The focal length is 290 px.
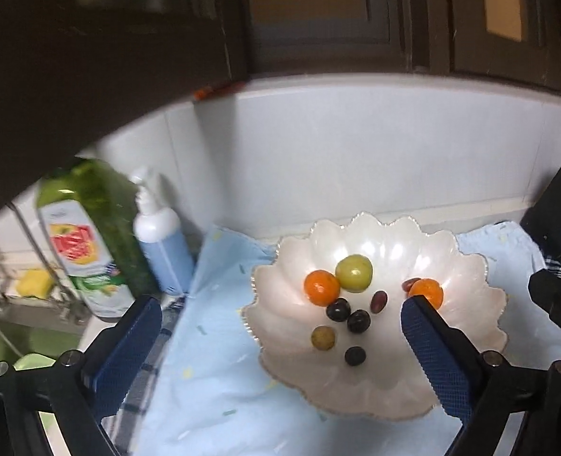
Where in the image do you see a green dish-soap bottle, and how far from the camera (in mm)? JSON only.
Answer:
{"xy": [95, 233], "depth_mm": 275}

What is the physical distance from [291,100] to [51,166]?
27.8 cm

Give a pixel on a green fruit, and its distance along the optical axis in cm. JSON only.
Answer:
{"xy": [354, 271], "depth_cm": 34.2}

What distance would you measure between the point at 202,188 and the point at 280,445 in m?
0.316

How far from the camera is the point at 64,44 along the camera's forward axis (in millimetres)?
82

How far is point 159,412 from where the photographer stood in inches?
9.54

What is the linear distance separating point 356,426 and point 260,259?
254 millimetres

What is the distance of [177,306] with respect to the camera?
366 millimetres

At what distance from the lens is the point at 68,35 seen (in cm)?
8.2

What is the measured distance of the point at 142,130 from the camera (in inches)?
12.64

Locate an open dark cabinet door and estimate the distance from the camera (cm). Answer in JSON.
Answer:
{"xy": [62, 33], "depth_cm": 7.8}

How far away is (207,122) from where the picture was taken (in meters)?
0.324

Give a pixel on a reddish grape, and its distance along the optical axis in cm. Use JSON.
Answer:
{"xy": [378, 302], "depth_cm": 33.0}

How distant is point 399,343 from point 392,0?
0.511m

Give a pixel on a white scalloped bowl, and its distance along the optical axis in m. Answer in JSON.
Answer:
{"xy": [465, 285], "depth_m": 0.297}

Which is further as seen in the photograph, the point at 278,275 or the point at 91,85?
the point at 278,275

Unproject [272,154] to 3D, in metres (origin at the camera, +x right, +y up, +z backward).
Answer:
(-0.010, 0.091, -0.353)

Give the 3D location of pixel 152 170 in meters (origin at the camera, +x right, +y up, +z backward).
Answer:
(-0.169, 0.075, -0.353)

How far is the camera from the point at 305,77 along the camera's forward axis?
1.123 feet

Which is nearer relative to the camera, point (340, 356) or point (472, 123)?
point (340, 356)

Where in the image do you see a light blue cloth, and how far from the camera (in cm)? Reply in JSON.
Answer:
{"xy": [228, 409], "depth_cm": 24.9}

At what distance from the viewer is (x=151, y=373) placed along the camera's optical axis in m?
0.281

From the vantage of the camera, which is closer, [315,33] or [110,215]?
[110,215]
